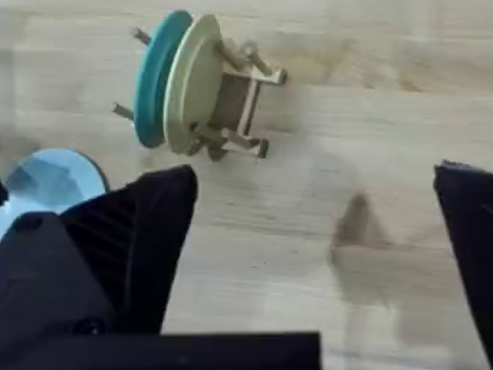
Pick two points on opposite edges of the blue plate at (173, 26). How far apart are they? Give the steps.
True size: about 10.2 cm
Edges: (142, 143), (173, 12)
Size in the image = sqrt((173 - 142)^2 + (143 - 12)^2) = 135 px
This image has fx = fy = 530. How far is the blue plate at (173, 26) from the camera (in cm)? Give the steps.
Depth = focal length * true size / size in the image = 530 * 10.2 / 135 = 40.0 cm
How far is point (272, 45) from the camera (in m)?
0.493
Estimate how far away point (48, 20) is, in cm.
54.4
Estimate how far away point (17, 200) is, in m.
0.506
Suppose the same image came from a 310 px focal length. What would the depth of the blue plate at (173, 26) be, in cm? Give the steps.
Depth = focal length * true size / size in the image = 310 * 10.2 / 135 = 23.4 cm
